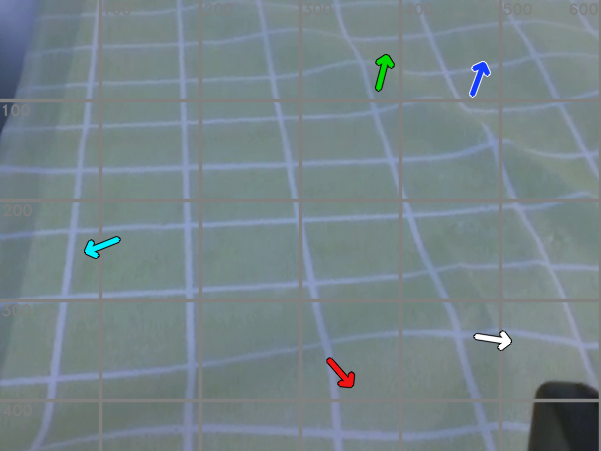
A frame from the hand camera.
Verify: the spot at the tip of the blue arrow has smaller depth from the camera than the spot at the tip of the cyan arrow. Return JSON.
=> {"value": false}
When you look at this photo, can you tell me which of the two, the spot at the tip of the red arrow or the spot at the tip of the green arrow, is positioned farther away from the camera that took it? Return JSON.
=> {"value": "spot at the tip of the green arrow"}
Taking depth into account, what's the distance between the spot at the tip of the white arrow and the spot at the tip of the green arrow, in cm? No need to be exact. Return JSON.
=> {"value_cm": 23}
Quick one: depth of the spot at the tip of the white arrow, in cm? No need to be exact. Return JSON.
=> {"value_cm": 33}
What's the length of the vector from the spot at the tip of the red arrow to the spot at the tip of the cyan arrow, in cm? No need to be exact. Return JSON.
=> {"value_cm": 13}
